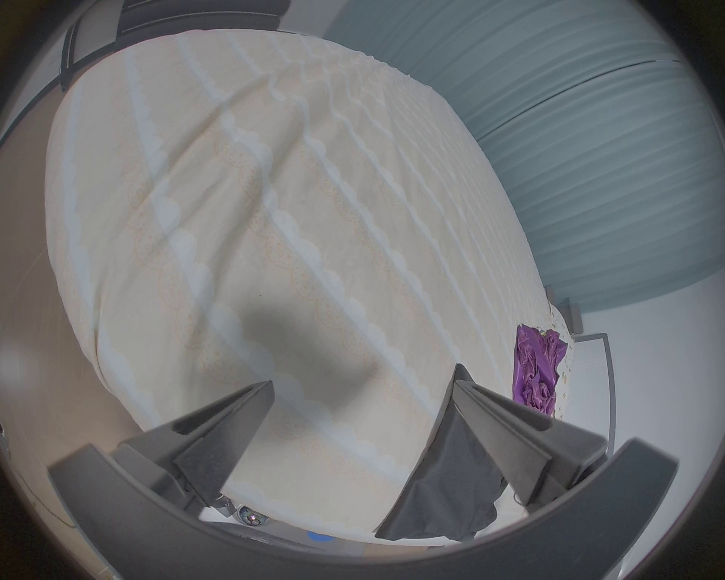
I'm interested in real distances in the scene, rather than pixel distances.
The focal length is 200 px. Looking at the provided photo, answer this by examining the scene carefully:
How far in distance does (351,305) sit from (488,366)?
0.936 feet

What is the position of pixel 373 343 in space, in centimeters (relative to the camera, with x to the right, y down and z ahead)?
(1.0, 4.5, 15.9)

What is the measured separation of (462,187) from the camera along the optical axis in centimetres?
38.5

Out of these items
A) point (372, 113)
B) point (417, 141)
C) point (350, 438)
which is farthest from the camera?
point (417, 141)

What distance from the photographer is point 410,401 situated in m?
0.169

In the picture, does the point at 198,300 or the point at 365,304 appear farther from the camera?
the point at 365,304

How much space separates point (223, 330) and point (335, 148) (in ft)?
0.654

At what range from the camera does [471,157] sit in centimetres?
56.7

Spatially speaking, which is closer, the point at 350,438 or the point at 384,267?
the point at 350,438

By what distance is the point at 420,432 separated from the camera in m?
0.168

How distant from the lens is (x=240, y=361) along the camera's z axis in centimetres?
10.1

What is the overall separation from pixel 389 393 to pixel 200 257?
173mm

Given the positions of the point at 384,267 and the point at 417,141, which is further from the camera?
the point at 417,141

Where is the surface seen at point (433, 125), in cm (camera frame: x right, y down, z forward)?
(19.5, -44.5, 41.3)

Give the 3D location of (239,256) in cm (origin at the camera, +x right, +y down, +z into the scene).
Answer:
(-7.7, -2.2, 11.2)

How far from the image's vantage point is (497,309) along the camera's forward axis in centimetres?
34.8

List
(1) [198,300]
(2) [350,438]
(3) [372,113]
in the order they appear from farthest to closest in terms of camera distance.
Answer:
1. (3) [372,113]
2. (2) [350,438]
3. (1) [198,300]

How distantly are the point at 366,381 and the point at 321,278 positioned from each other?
88mm

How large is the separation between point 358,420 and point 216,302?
13.1cm

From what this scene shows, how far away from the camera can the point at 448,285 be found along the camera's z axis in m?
0.246

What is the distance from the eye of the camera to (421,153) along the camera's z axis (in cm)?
29.8

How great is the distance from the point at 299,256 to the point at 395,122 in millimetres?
323

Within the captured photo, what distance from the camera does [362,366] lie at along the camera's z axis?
0.148 m
